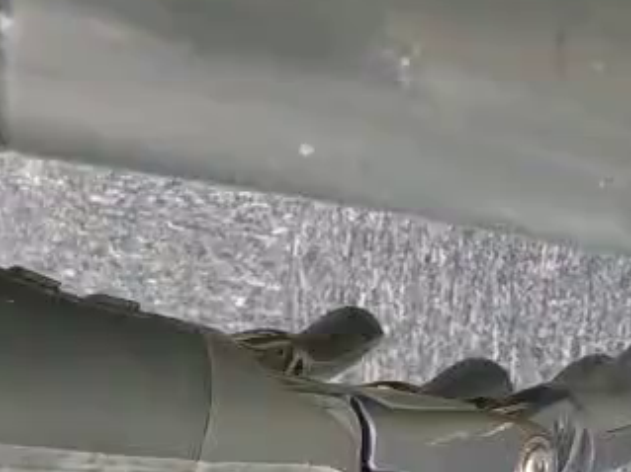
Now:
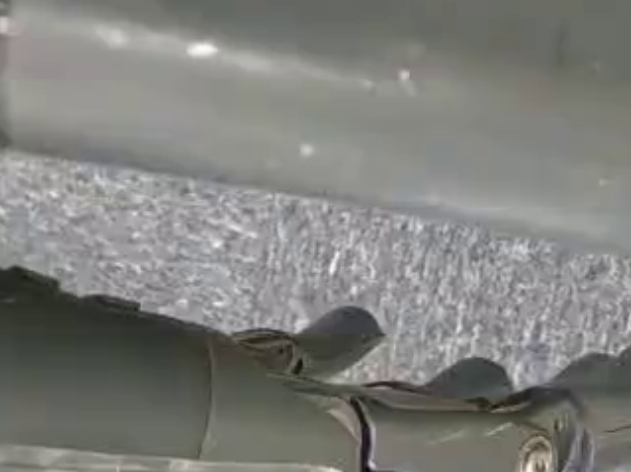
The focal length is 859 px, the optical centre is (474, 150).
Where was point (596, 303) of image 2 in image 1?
out of view
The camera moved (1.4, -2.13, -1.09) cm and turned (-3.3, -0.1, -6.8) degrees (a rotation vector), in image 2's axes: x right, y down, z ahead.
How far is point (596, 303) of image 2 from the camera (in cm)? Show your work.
In image 1: out of view, so can't triangulate
Depth by eye ≈ 67.6 cm
